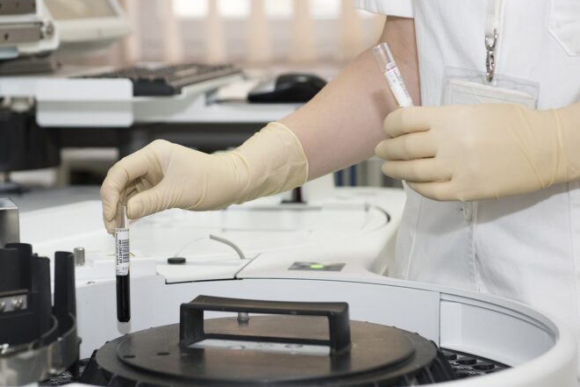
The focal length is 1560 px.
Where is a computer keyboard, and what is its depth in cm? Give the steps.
Position in the image: (167, 77)
Endpoints: (79, 77), (240, 72)
Size in the image = √((240 - 79)² + (77 - 72)²) = 161 px
Real size ≈ 28.7 cm
Depth = focal length · real size / size in the image = 1560 · 28.7 / 161 = 278.1 cm
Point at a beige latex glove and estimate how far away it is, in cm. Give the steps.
Position in the image: (204, 175)
Endpoints: (100, 194), (305, 157)
Size in the image = √((305 - 100)² + (194 - 157)²) = 208 px
Real size ≈ 23.7 cm
Depth = focal length · real size / size in the image = 1560 · 23.7 / 208 = 177.8 cm
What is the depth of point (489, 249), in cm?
175.0
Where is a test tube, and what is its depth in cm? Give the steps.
Position in the image: (123, 266)
Endpoints: (122, 204), (123, 322)
Size in the image = √((123 - 122)² + (322 - 204)²) = 118 px
Real size ≈ 11.5 cm
Depth = focal length · real size / size in the image = 1560 · 11.5 / 118 = 152.0 cm
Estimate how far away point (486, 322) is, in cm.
154.6
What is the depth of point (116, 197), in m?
1.654
